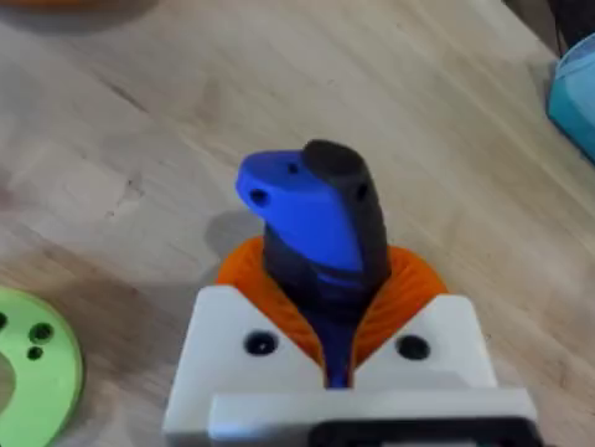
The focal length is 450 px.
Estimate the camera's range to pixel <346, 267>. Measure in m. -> 0.167 m
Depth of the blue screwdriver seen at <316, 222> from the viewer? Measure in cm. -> 16.1 cm
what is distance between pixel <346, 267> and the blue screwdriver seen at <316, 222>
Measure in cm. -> 2.1 cm
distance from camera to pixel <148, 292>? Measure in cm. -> 26.1 cm
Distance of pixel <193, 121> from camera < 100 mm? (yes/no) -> No
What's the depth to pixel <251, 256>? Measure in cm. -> 17.9 cm
